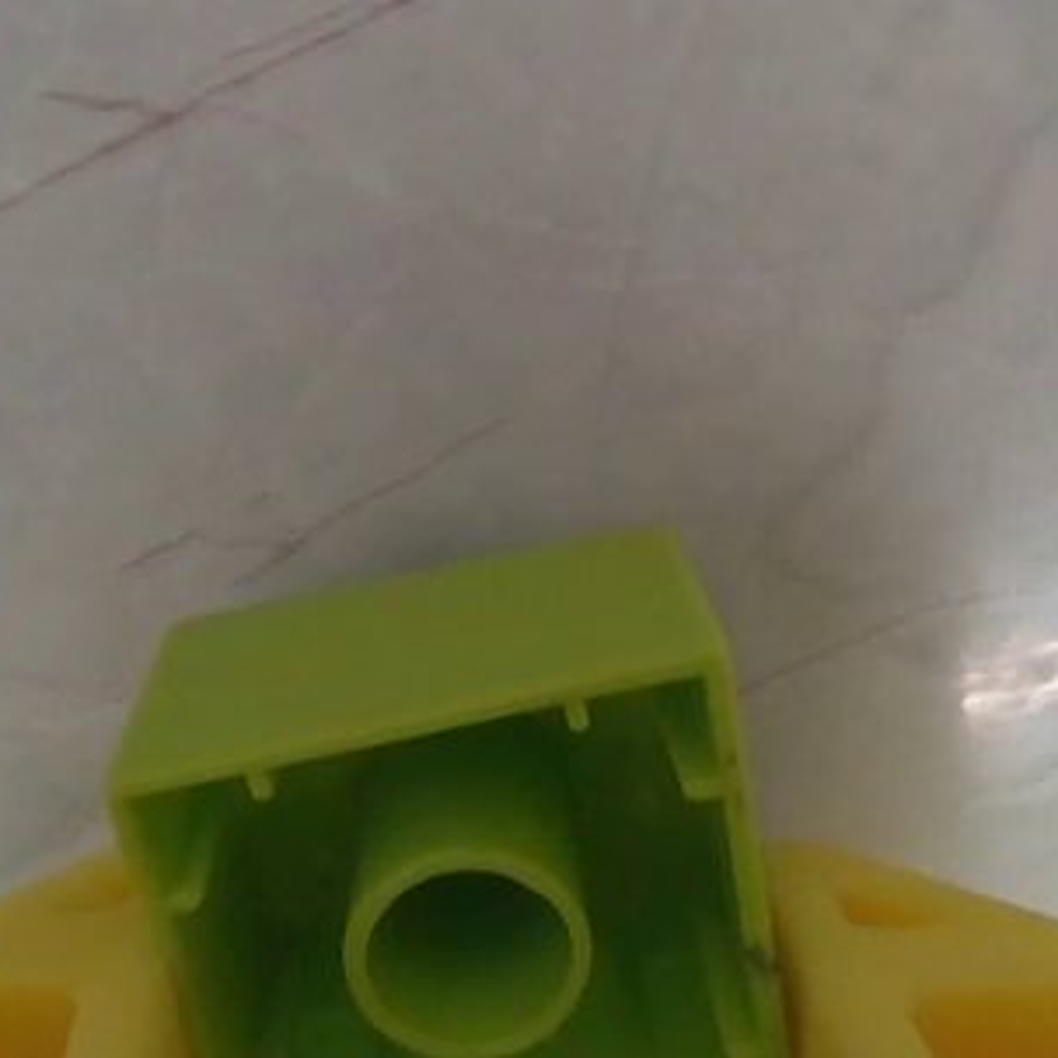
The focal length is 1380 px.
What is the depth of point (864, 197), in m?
0.09
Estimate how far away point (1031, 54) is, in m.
0.08
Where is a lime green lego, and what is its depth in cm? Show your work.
Location: (431, 811)
Endpoints: (171, 955), (756, 838)
Size in pixels = √((756 - 171)² + (955 - 838)²) = 597 px
Physical size ≈ 3.2 cm
Distance = focal length × physical size / size in pixels = 1380 × 3.2 / 597 = 7.4 cm
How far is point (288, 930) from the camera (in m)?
0.09
